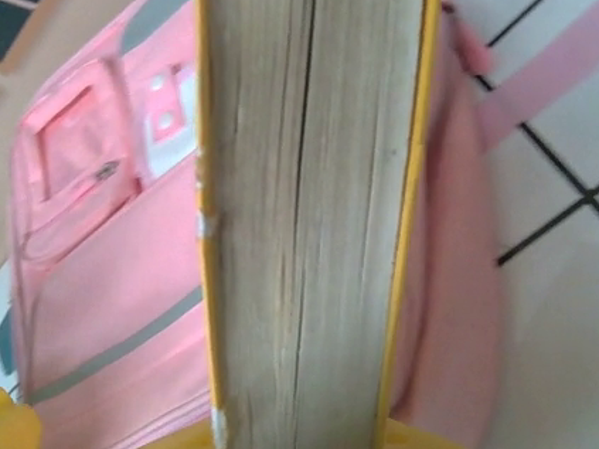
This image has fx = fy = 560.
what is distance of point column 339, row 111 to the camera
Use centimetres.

5.1 centimetres.

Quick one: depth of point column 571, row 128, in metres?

Close to 0.243 metres.

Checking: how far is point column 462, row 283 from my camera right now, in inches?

Looks like 9.3 inches.

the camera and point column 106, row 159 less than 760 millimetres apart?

yes

